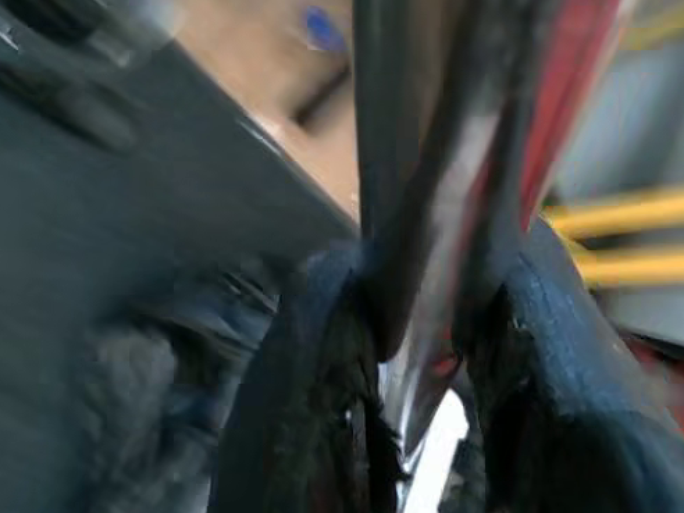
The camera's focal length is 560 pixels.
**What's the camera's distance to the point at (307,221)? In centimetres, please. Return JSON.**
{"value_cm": 83.9}

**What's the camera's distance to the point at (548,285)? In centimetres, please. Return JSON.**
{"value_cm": 6.8}

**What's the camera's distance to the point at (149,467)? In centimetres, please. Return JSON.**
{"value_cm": 58.6}

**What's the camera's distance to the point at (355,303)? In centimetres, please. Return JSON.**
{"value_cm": 7.5}

